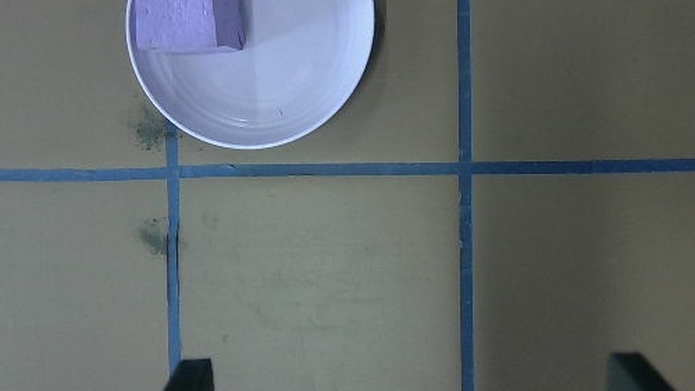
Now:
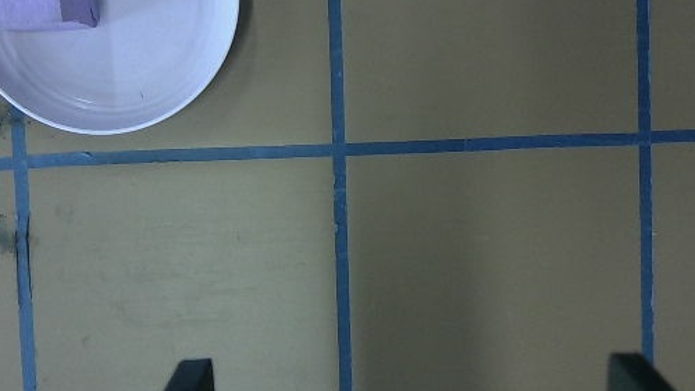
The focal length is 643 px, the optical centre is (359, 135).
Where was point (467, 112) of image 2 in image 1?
[597, 134]
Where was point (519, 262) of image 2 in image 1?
[649, 288]
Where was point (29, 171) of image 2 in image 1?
[180, 181]
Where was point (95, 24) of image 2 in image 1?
[241, 47]
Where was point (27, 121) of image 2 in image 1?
[179, 135]
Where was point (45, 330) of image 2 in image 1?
[190, 326]
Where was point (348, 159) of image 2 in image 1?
[473, 177]
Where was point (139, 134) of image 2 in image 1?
[278, 149]
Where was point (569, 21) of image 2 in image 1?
out of view
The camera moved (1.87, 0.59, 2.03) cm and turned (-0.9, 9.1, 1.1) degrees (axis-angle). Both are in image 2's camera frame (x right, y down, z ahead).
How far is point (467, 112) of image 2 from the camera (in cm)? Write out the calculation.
Match in image 1: (597, 134)
Lens distortion: small
Without the rotation = (597, 134) rotated by (0.9, -9.1, -1.1) degrees = (486, 121)
Parallax in x = 486 - 467 = 19 px
Pixels from centre = 486 - 359 = 127 px
Depth = (focal length · move right - pixels from centre · move ahead) / parallax = (643 · 1.87 - 127 · 2.03) / 19 = (1202.41 - 257.81) / 19 = 944.6 / 19 = 49.7 cm
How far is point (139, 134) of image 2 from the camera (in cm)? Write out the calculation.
Match in image 1: (278, 149)
Lens distortion: small
Without the rotation = (278, 149) rotated by (0.9, -9.1, -1.1) degrees = (171, 142)
Parallax in x = 171 - 139 = 32 px
Pixels from centre = 171 - 359 = -188 px
Depth = (focal length · move right - pixels from centre · move ahead) / parallax = (643 · 1.87 - (-188) · 2.03) / 32 = (1202.41 - (-381.64)) / 32 = 1584.05 / 32 = 49.5 cm
